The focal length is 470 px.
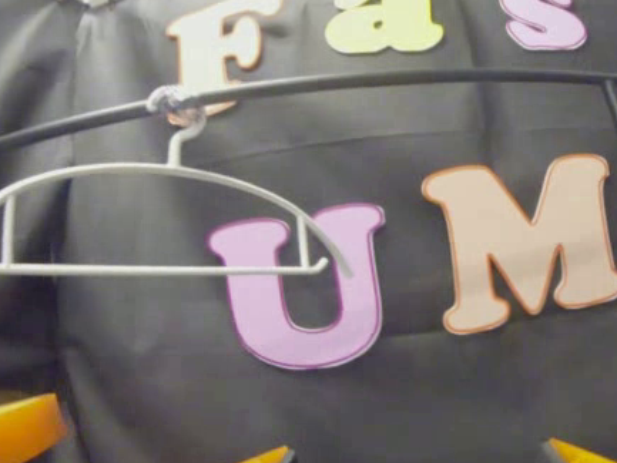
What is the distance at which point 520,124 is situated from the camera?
0.747 metres

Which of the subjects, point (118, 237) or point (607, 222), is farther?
point (118, 237)

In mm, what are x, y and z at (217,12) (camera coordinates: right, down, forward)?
(-235, -561, 915)

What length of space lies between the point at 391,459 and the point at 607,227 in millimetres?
607

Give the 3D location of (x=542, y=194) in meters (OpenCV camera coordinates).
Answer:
(0.396, -0.079, 0.703)

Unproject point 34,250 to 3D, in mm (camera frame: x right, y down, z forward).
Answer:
(-509, 25, 726)

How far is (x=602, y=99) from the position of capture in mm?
740

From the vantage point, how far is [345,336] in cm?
72.7

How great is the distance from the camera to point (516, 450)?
638 millimetres

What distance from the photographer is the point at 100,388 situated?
74.5 cm

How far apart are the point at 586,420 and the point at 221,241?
751 millimetres

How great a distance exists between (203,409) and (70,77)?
33.29 inches

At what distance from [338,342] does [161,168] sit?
0.474m

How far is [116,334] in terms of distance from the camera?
30.15 inches

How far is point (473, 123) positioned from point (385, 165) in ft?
0.617

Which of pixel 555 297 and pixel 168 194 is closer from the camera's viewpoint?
pixel 555 297

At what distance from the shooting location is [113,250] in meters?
0.805

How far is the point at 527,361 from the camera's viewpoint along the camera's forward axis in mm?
671

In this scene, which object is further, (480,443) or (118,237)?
(118,237)

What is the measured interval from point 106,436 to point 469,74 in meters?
0.879

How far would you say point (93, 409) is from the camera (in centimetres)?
73.6
